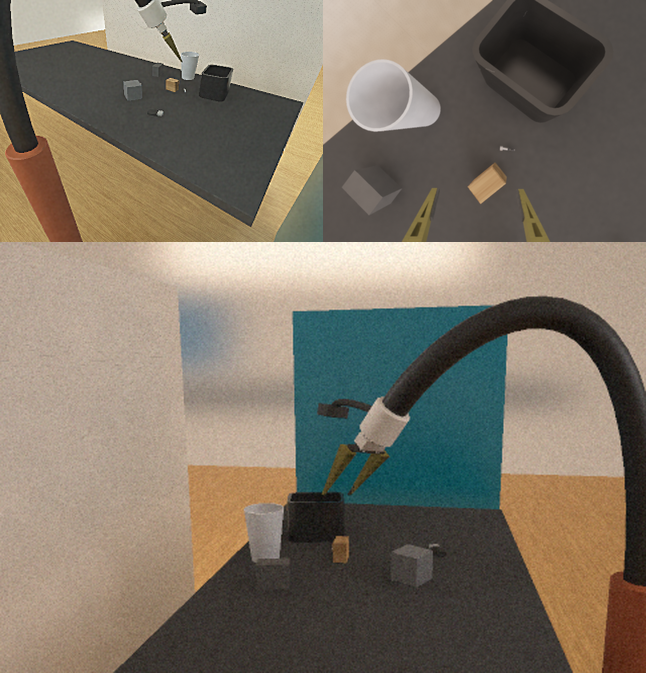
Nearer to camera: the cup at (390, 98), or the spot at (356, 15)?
The cup at (390, 98)
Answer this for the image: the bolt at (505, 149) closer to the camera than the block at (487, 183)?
No
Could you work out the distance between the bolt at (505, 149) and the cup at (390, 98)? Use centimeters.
Approx. 18.0 cm
